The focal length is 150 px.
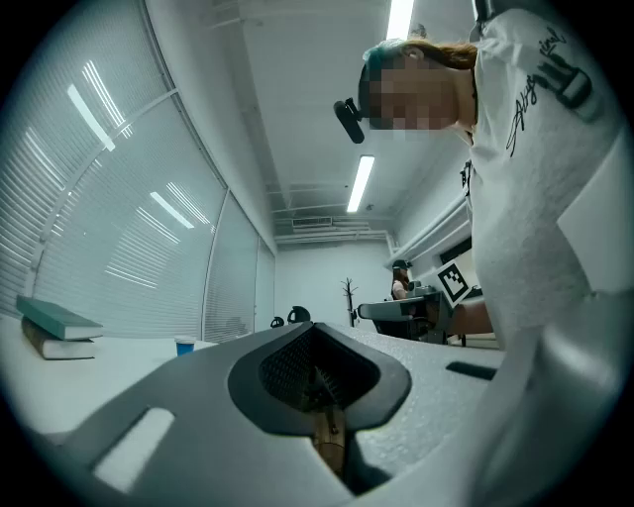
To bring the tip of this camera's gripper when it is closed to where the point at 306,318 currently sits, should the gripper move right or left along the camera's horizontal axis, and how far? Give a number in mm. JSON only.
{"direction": "left", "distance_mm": 74}

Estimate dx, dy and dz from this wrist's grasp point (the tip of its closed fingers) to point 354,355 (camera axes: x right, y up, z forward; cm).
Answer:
(1.2, -0.1, -4.5)

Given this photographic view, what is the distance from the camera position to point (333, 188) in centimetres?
299.5

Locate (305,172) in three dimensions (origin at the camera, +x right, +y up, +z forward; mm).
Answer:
(-156, 1418, 2602)

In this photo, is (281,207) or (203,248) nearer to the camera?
(203,248)

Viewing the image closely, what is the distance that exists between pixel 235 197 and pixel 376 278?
3394 millimetres

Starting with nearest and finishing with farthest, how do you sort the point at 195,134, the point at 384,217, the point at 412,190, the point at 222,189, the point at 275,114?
1. the point at 195,134
2. the point at 222,189
3. the point at 275,114
4. the point at 412,190
5. the point at 384,217

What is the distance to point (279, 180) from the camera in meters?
2.720

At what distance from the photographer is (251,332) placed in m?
1.773

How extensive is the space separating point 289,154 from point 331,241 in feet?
7.633

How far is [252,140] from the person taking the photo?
198.3cm

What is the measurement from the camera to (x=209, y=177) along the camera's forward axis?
3.793 feet

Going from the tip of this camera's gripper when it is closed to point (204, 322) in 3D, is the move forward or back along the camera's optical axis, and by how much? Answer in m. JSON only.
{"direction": "forward", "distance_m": 0.843}

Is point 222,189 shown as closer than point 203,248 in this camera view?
No

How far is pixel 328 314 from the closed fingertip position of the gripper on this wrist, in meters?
3.318

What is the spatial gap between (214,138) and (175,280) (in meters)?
1.356

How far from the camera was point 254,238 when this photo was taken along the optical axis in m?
2.274

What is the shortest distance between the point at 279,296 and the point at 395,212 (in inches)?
139.54

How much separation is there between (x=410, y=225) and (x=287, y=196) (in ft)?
9.148

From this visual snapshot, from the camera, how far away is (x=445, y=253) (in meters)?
2.463

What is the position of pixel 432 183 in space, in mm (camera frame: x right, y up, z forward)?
(2186, 1206, 2206)

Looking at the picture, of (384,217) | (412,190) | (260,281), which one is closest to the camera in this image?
(260,281)

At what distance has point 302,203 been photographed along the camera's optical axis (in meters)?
3.344

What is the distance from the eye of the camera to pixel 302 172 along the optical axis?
2597mm

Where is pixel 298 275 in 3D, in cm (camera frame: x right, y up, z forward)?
(-36.3, -63.9, 347.8)

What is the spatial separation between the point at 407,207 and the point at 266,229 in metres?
3.152
